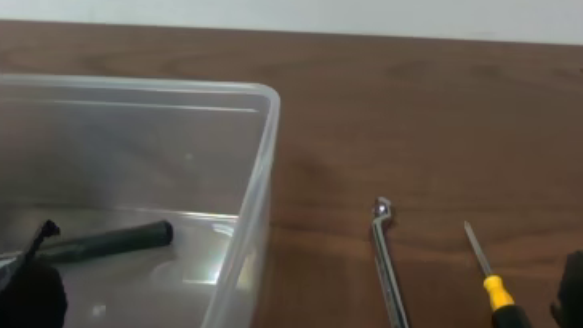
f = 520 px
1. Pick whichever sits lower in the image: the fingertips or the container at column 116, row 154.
the fingertips
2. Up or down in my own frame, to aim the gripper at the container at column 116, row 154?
down
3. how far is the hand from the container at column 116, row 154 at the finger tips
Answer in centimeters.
27.9 cm
